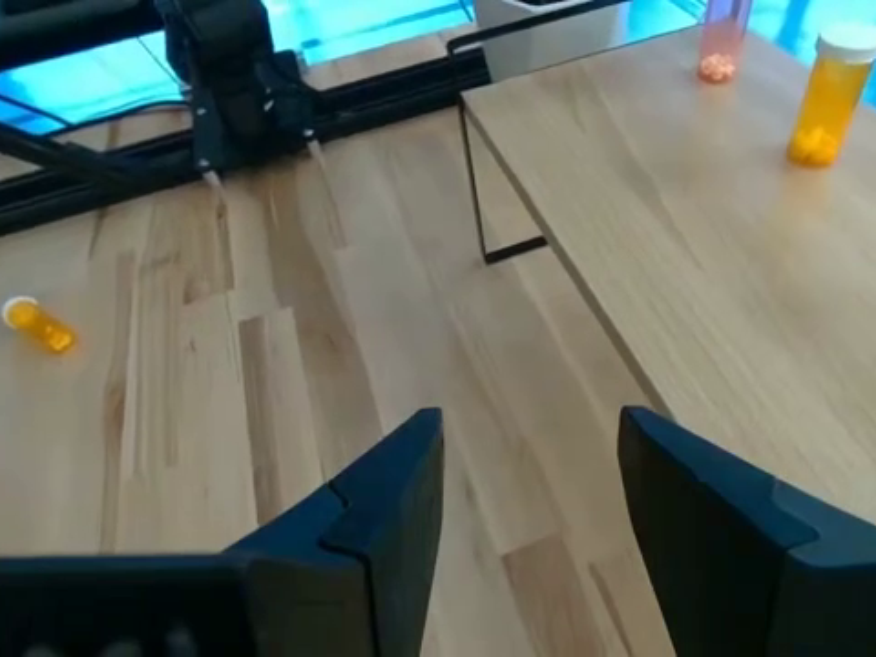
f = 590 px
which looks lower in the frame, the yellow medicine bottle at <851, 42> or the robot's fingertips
The robot's fingertips
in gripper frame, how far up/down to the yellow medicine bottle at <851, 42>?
Up: 8.2 centimetres
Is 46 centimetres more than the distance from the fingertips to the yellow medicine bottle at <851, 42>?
Yes
